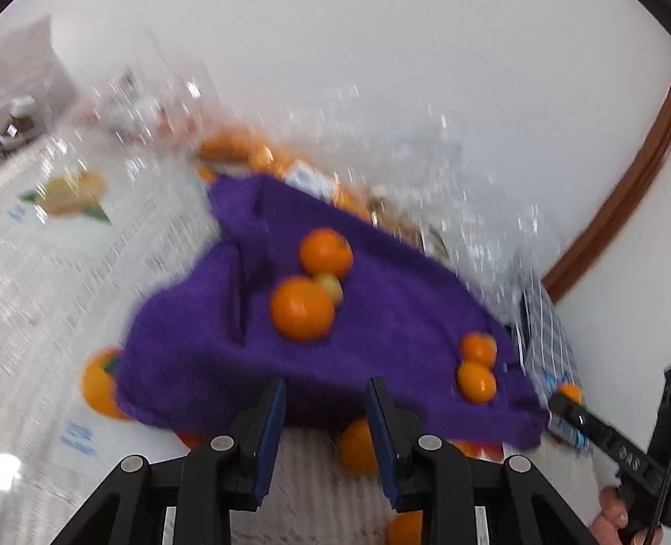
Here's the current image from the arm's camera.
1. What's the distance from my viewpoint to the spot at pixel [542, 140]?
Roughly 452 mm.
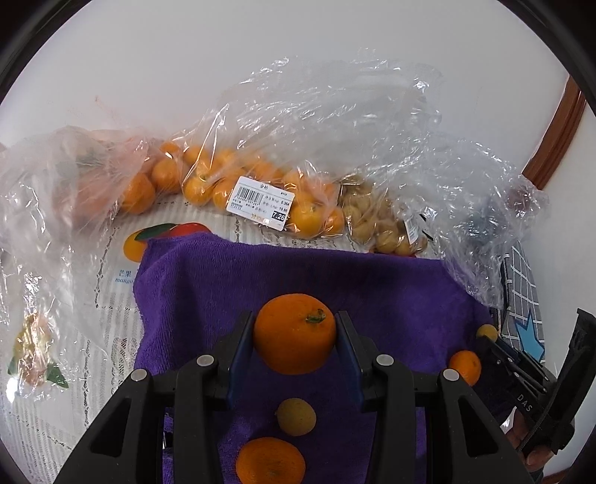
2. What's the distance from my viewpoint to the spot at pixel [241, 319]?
Roughly 105 mm.
